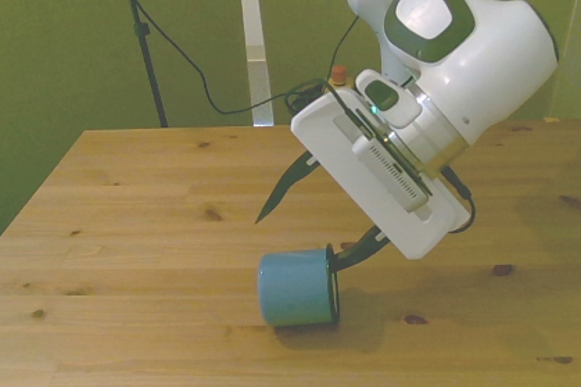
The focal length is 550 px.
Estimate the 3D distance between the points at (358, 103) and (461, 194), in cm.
14.5
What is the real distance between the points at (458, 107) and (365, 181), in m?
0.119
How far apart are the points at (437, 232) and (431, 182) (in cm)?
5.3
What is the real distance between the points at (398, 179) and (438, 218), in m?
0.057
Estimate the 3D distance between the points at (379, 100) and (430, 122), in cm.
5.4
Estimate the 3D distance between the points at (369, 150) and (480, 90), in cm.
12.3
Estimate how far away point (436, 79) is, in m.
0.530
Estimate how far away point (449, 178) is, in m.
0.564
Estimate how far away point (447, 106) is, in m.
0.515
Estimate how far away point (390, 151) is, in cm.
54.0
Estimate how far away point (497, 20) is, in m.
0.517
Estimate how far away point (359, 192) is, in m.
0.563
